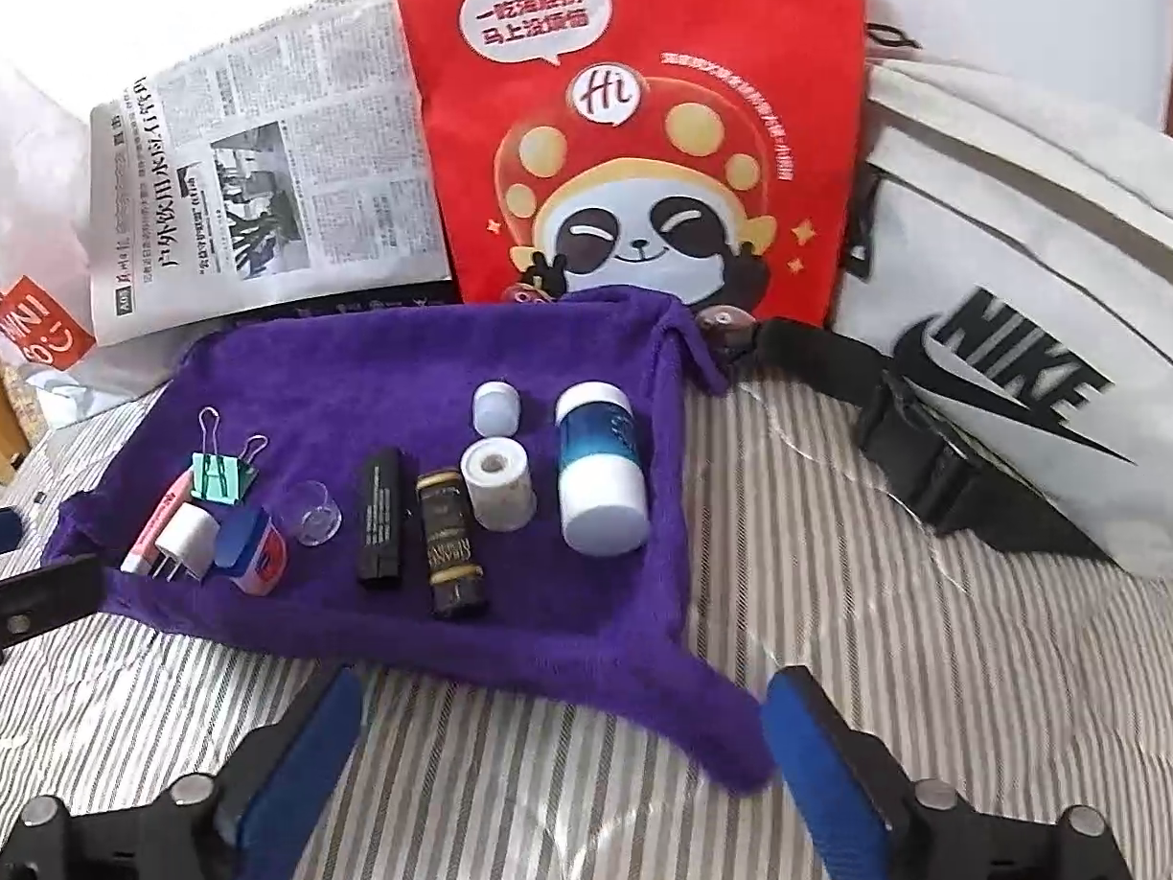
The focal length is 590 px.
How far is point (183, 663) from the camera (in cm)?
24.1
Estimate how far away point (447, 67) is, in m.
0.237
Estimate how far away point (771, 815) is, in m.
0.179
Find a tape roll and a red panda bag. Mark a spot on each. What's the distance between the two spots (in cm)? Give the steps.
Tape roll: at (495, 469), depth ~ 26.0 cm
Red panda bag: at (639, 61), depth ~ 22.2 cm
Offset across the image ~ 20.9 cm
Depth offset = 26.0 - 22.2 = 3.8 cm
Total distance = sqrt(offset across the image**2 + depth offset**2) = sqrt(20.9**2 + 3.8**2) = 21.2 cm
